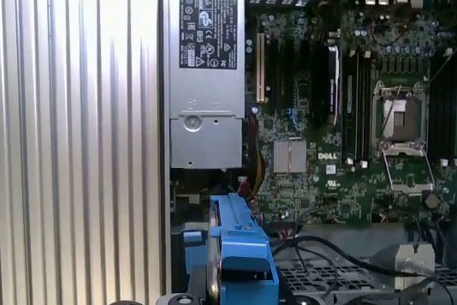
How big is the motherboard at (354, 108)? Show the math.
Physical size ≈ 28.9 cm
Endpoints: (353, 4), (357, 223)
Apparent size = √((357 − 353)² + (223 − 4)²) = 219 px
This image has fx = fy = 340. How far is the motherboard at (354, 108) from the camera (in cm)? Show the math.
Distance = focal length × physical size ÷ apparent size = 340 × 28.9 ÷ 219 = 44.9 cm
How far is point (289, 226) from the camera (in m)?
0.454
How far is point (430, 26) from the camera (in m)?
0.450
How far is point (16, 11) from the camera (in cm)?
43.2
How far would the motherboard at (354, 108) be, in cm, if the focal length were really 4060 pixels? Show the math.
Distance = focal length × physical size ÷ apparent size = 4060 × 28.9 ÷ 219 = 535.8 cm
